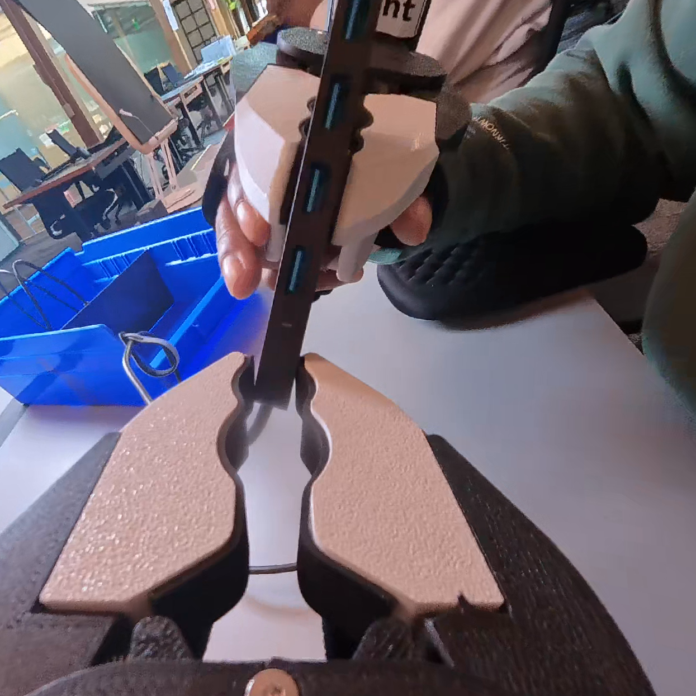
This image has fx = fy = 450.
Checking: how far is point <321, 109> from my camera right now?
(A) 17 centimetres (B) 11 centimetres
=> (B)
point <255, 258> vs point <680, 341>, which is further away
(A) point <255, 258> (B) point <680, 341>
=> (B)
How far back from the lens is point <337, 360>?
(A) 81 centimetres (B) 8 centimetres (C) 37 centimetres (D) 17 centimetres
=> (C)
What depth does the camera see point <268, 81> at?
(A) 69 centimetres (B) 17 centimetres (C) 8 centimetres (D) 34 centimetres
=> (B)
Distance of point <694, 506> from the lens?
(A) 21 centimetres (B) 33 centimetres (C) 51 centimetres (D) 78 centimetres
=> (A)
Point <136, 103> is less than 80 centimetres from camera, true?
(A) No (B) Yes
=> (A)
